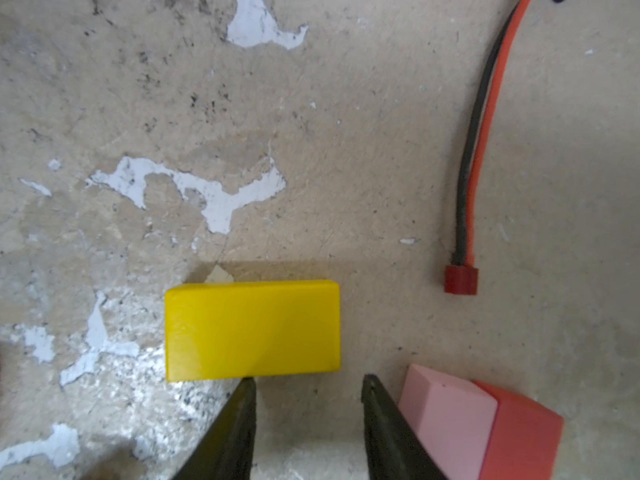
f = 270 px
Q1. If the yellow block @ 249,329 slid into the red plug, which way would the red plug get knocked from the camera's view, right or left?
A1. right

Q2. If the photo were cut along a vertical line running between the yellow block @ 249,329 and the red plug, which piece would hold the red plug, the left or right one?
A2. right

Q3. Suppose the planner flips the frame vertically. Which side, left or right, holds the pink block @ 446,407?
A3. right

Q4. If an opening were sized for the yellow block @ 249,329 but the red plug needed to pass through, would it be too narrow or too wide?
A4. too wide

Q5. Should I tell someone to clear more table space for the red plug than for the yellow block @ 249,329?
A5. no

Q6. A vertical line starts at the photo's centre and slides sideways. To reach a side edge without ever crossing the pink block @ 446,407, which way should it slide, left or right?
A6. left

